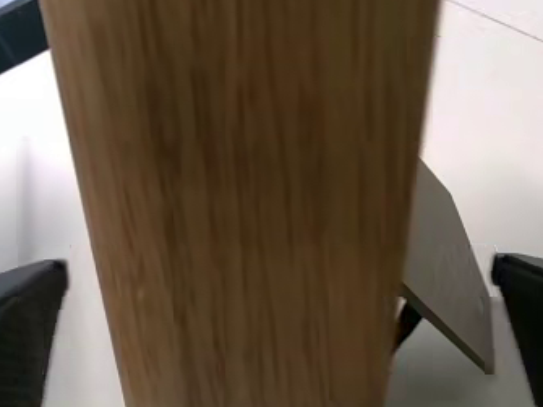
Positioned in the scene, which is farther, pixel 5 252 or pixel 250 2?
pixel 5 252

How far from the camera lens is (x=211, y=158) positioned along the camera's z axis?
2.42 inches

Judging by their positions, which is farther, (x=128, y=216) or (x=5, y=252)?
(x=5, y=252)

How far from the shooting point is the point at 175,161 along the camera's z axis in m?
0.062

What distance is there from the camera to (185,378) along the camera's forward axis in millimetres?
73

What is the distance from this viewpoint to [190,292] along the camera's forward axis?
2.70 inches

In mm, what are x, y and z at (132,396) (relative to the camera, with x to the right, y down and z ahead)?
(-18, 24, 79)

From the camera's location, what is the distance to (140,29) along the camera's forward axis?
0.059m

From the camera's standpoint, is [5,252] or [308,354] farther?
[5,252]

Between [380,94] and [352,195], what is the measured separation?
0.033ft

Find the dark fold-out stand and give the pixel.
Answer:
(446, 268)

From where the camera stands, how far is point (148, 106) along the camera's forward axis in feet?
0.199

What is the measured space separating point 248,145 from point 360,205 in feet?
0.041

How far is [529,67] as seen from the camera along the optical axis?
10.67 inches

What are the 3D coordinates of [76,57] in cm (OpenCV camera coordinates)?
(-1.9, -1.4, 6.2)

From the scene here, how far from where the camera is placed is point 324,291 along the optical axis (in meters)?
0.068
